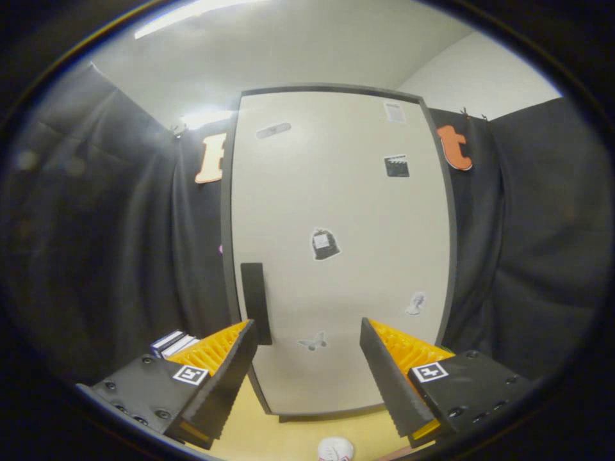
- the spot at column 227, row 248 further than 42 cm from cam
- nope
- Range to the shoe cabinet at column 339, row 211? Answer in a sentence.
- Along the camera's viewing axis, the shoe cabinet at column 339, row 211 is 28.8 cm out.
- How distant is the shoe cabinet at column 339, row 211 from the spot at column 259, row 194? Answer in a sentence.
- The estimated distance from the shoe cabinet at column 339, row 211 to the spot at column 259, row 194 is 11.6 cm.
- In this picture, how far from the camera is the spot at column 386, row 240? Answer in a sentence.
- In this image, the depth of the spot at column 386, row 240 is roughly 28.7 cm.
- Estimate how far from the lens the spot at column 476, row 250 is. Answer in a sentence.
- The spot at column 476, row 250 appears at a camera distance of 68.8 cm.
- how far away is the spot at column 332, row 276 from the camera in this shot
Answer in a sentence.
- The camera is separated from the spot at column 332, row 276 by 28.6 cm.
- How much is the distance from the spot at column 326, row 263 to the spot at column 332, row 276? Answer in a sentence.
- The distance of the spot at column 326, row 263 from the spot at column 332, row 276 is about 2.3 cm.
